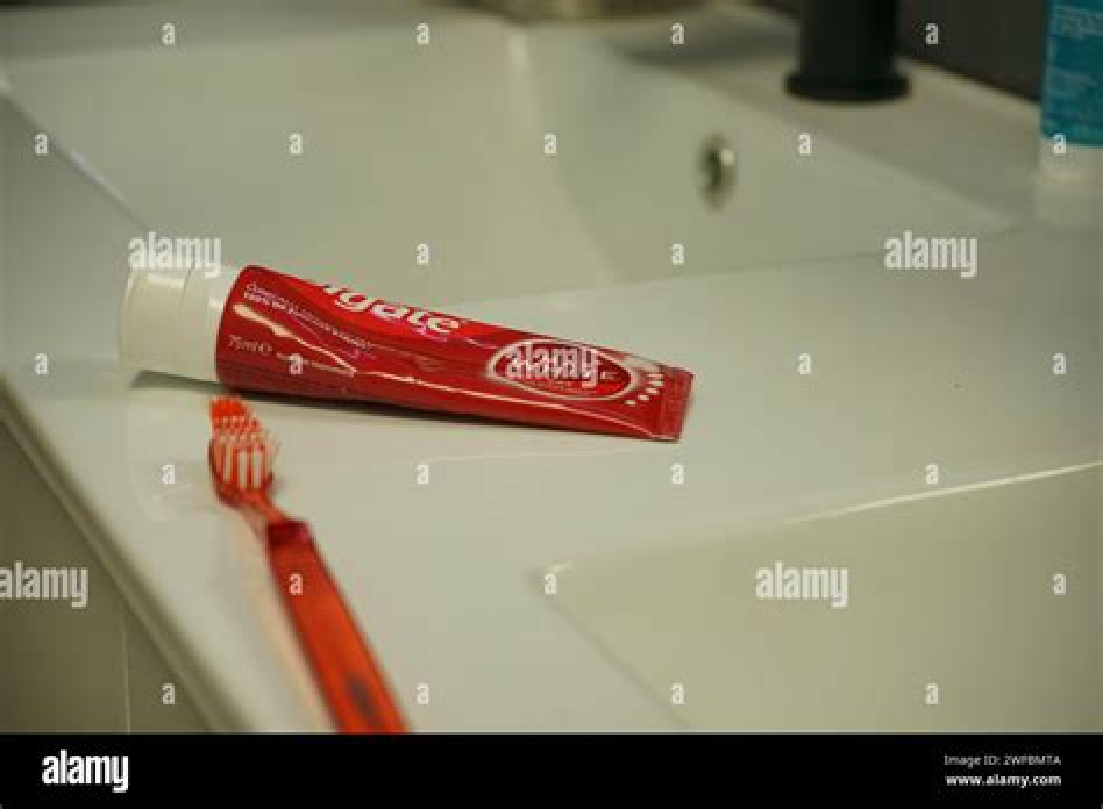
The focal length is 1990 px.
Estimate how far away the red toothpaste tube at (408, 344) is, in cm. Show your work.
Edges: (123, 301), (685, 416)
Actual size parallel to the image plane ≈ 19.9 cm
Apparent size = √((685 - 123)² + (416 - 301)²) = 574 px
Distance = focal length · actual size / apparent size = 1990 · 19.9 / 574 = 69.0 cm
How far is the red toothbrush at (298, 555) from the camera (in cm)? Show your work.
Edges: (211, 401), (375, 733)
Actual size parallel to the image plane ≈ 10.5 cm
Apparent size = √((375 - 211)² + (733 - 401)²) = 370 px
Distance = focal length · actual size / apparent size = 1990 · 10.5 / 370 = 56.5 cm
